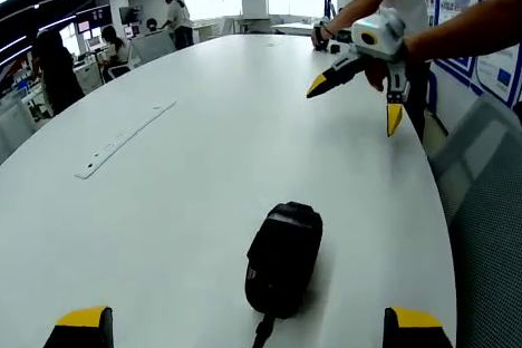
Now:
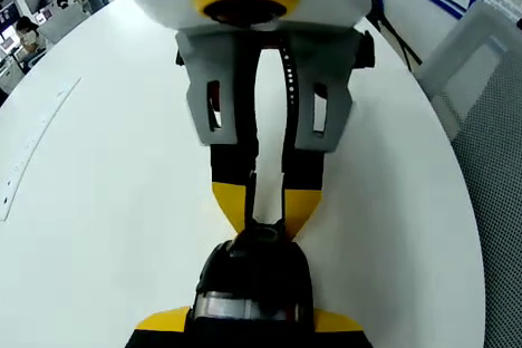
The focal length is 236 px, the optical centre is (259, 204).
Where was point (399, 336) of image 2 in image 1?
[374, 319]
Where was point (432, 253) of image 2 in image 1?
[407, 272]
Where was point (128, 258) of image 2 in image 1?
[202, 226]
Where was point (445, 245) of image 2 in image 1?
[419, 270]
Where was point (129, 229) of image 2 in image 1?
[207, 210]
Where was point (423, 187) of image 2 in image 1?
[409, 231]
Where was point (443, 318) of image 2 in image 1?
hidden
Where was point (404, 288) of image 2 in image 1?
[381, 287]
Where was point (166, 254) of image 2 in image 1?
[230, 229]
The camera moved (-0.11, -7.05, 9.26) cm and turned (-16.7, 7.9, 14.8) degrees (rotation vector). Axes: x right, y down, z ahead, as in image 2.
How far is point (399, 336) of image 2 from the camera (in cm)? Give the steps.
Same point in image 1: (374, 319)
Lens distortion: too large to triangulate
Depth by eye ~ 12.4 cm
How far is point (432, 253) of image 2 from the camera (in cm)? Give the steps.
Same point in image 1: (407, 272)
Lens distortion: too large to triangulate
Depth by eye ~ 14.7 cm
